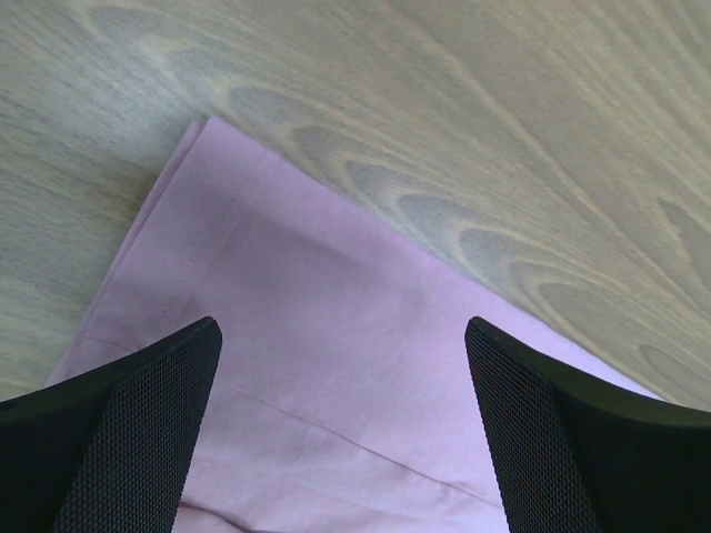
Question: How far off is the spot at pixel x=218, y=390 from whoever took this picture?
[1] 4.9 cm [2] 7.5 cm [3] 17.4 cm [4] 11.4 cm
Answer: [3]

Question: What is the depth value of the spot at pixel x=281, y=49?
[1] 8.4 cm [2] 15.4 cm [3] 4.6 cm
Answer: [2]

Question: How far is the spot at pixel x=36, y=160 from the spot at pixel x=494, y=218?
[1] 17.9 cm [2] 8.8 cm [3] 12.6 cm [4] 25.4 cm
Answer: [1]

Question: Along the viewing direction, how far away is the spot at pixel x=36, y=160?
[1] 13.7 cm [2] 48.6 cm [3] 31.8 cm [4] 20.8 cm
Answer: [1]

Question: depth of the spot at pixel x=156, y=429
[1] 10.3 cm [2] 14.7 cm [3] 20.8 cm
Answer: [1]

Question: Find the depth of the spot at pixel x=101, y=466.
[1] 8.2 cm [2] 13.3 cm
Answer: [1]

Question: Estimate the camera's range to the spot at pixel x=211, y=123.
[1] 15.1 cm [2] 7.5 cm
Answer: [1]

